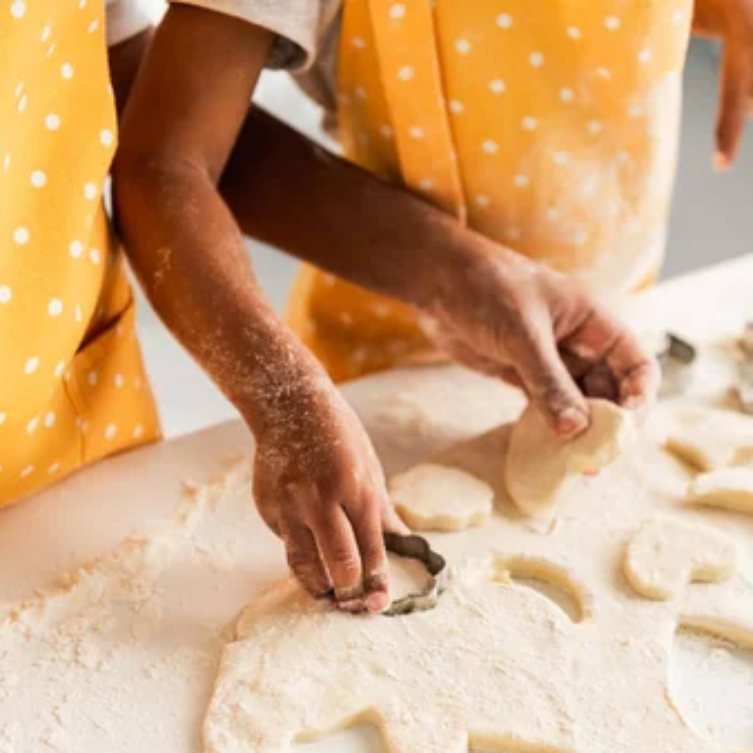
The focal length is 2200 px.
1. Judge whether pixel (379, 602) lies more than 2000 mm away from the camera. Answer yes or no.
no
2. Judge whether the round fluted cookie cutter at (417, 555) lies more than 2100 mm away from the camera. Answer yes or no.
no
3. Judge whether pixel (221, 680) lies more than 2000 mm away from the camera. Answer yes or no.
no
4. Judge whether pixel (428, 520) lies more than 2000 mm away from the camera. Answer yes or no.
no
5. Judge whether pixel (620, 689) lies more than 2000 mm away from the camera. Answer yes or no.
no
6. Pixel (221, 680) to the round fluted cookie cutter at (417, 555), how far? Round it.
about 11 cm
